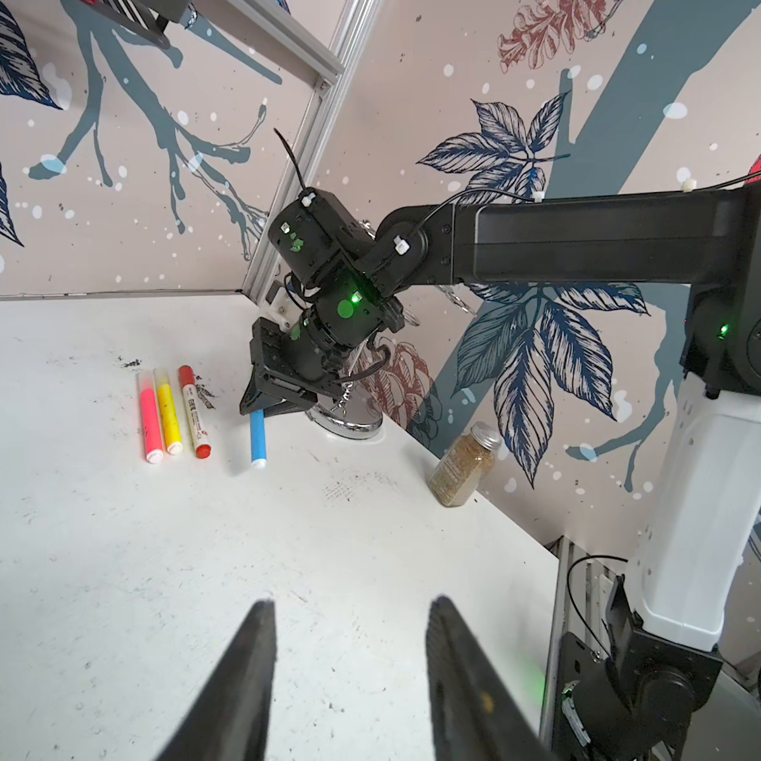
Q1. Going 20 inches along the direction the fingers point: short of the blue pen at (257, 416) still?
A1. No.

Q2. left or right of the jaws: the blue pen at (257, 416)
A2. From what I can see, left.

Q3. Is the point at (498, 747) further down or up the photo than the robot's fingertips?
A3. In the photo, the point at (498, 747) appears further down.

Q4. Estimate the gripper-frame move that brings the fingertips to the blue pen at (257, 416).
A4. Go 4.0 inches to the left, 6.5 inches down and 13.2 inches forward.

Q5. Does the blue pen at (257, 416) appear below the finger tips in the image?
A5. No.

